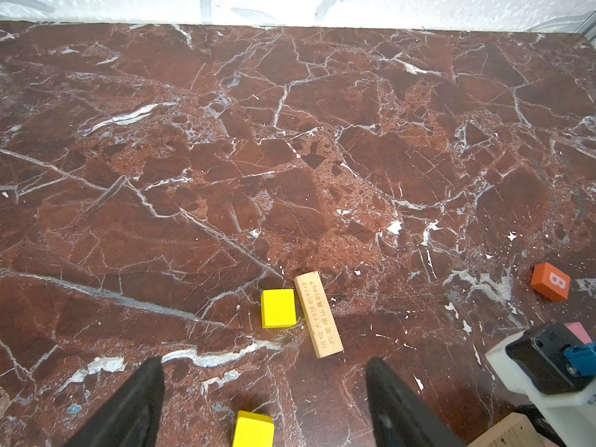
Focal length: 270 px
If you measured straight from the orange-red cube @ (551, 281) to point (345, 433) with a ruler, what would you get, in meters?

0.288m

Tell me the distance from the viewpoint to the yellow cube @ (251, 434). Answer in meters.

0.208m or so.

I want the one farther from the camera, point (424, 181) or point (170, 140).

Point (424, 181) is farther.

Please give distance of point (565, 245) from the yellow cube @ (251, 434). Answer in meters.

Just about 0.443m.

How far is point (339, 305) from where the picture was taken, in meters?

Point (339, 305) sits about 0.295m away.

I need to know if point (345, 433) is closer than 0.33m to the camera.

yes

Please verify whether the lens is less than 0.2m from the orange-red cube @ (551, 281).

no

